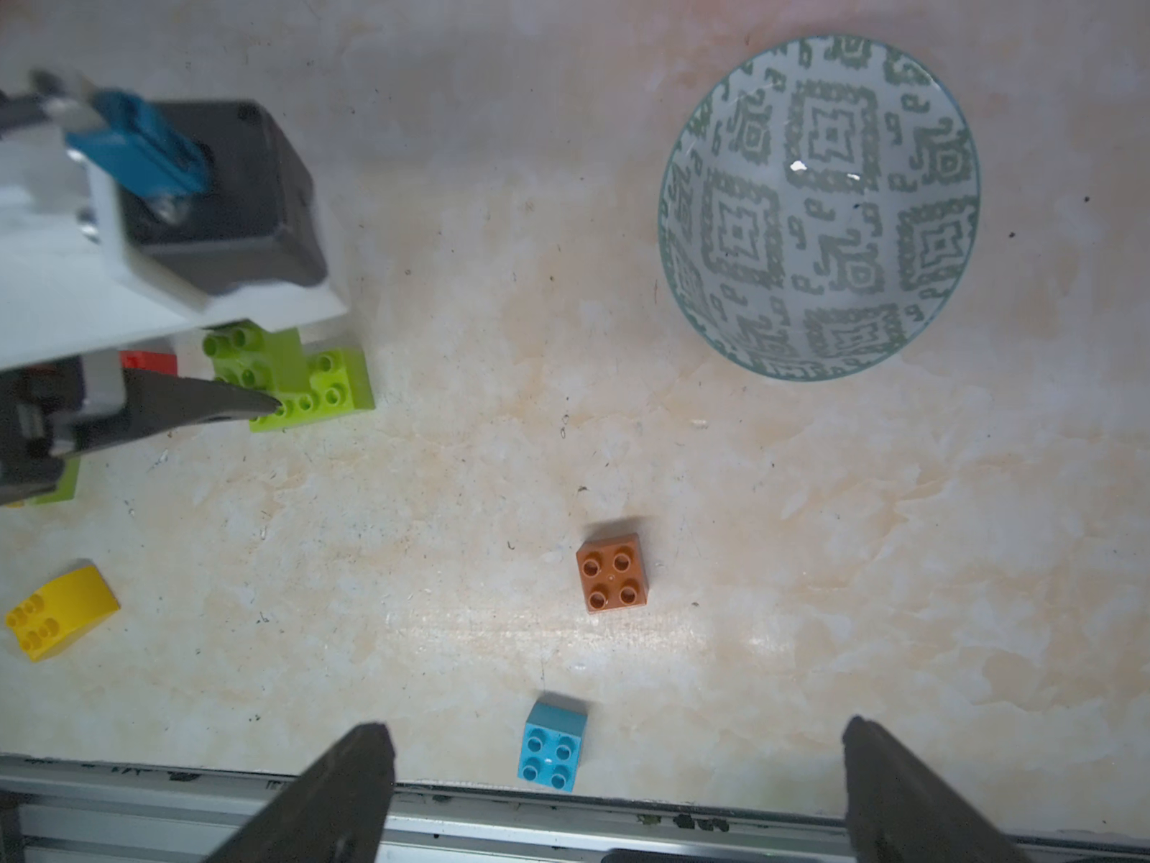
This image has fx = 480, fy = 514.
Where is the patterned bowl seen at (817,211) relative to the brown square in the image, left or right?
Right.

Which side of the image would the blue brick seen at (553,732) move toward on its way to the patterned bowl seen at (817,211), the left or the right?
Right.

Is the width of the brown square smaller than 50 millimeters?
Yep.

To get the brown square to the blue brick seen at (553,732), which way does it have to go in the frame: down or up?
Down.

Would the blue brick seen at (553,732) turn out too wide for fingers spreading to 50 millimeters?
Nope.

